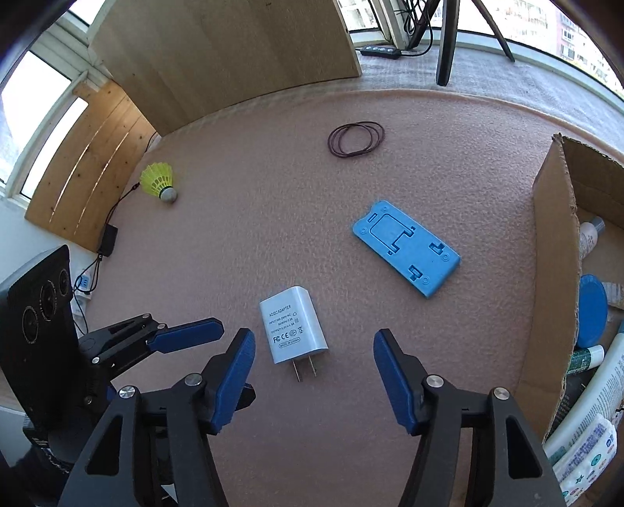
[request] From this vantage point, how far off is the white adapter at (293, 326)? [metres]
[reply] ~0.154 metres
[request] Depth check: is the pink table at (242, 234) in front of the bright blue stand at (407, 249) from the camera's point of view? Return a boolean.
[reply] false
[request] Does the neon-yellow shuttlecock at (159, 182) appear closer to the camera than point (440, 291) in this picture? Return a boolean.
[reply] false
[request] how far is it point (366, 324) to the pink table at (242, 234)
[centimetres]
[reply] ~14.7 centimetres
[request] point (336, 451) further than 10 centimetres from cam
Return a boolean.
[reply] true
